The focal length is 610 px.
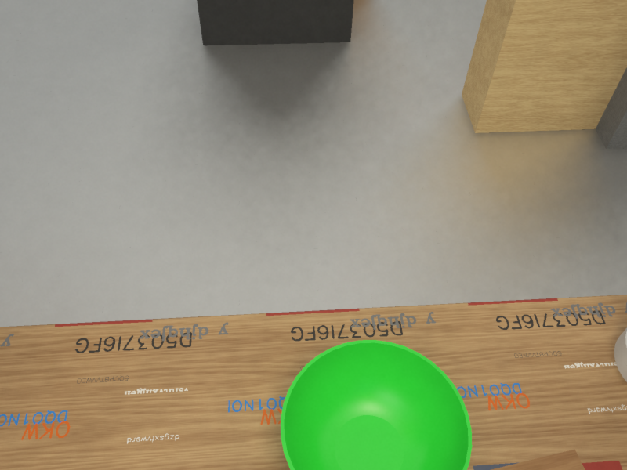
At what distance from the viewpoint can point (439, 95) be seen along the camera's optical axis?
2076 millimetres

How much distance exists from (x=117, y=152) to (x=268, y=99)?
1.731 ft

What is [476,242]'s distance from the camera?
1.681 m

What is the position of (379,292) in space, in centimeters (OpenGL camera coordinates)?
(17.2, -14.9, -157.0)

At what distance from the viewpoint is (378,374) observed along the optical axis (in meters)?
0.567

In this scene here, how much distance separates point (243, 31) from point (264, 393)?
6.061 ft

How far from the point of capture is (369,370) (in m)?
0.566

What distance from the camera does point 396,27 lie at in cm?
232.7

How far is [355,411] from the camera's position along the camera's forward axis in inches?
22.28

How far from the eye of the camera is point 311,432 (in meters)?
0.543

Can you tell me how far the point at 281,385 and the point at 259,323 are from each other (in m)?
0.074

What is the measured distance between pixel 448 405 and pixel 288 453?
147 millimetres

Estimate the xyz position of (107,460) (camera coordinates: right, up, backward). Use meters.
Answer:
(-0.183, -0.201, -0.539)

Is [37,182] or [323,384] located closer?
[323,384]

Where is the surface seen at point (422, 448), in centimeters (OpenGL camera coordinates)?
(9.7, -19.1, -54.1)

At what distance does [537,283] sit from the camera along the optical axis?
62.92 inches

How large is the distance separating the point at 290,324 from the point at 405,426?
15.5cm

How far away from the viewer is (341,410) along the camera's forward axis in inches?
22.23

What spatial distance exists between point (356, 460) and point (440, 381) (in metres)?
0.102
